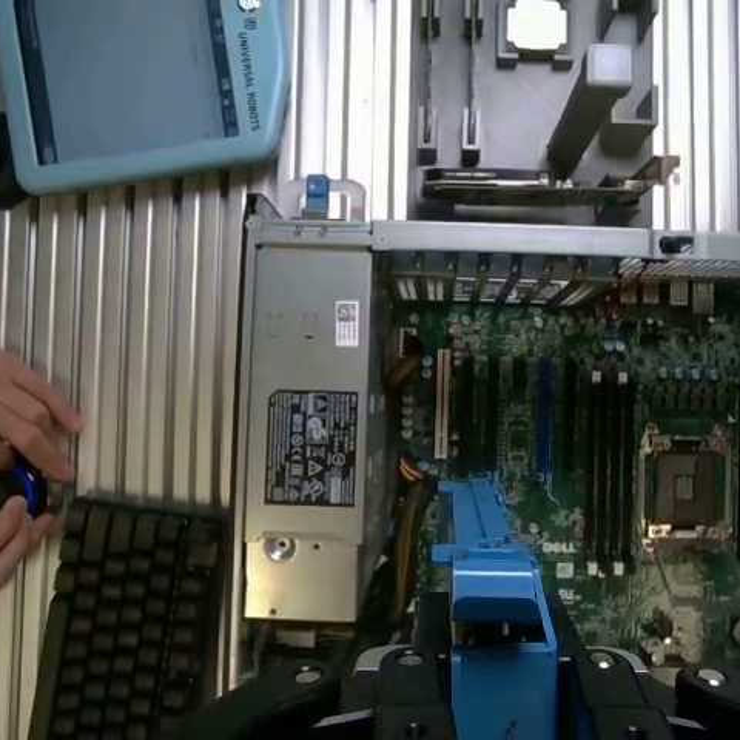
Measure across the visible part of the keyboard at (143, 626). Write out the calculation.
True size ~ 12.6 cm
Opposite edges: (48, 616), (216, 635)
Apparent size = sqrt((216 - 48)**2 + (635 - 616)**2) = 169 px
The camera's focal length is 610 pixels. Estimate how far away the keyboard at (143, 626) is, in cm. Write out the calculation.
Depth = focal length * true size / apparent size = 610 * 12.6 / 169 = 45.5 cm
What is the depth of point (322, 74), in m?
0.517
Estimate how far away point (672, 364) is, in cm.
48.9
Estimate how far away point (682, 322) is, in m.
0.489
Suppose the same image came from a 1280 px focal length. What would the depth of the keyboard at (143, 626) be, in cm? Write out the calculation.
Depth = focal length * true size / apparent size = 1280 * 12.6 / 169 = 95.4 cm
